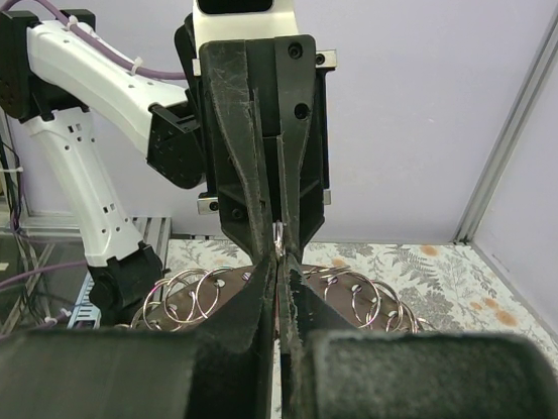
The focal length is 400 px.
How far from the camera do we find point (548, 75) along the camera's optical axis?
0.780 meters

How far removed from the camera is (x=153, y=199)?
33.20 inches

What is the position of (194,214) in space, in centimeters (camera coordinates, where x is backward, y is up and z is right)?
(-87.2, -1.1, -18.6)

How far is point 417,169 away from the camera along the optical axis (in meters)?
0.893

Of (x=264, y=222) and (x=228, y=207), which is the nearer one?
(x=264, y=222)

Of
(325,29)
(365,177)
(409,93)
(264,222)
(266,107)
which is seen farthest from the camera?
(365,177)

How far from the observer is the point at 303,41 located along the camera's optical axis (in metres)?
0.198

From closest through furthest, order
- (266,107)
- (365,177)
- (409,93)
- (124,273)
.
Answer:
(266,107)
(124,273)
(409,93)
(365,177)

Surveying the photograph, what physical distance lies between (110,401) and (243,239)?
0.168 meters

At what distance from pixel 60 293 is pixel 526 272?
2.967ft

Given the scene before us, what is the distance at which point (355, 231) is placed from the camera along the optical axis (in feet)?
3.178

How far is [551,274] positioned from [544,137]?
0.895 feet

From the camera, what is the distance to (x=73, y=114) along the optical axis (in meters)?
0.463

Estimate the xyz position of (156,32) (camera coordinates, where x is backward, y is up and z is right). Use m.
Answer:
(-0.673, 0.301, -0.208)

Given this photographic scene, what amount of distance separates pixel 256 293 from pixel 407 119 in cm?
79.9

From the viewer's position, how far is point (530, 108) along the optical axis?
0.817m

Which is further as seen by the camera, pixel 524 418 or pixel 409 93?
pixel 409 93

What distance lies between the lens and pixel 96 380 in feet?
0.105

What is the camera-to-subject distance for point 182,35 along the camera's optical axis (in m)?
0.308

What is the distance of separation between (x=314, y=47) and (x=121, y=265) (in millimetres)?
417

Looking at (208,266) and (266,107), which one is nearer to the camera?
(266,107)

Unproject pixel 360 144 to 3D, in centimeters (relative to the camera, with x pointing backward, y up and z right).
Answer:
(-84.1, 13.7, 17.4)

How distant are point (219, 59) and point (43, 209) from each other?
77.1 cm
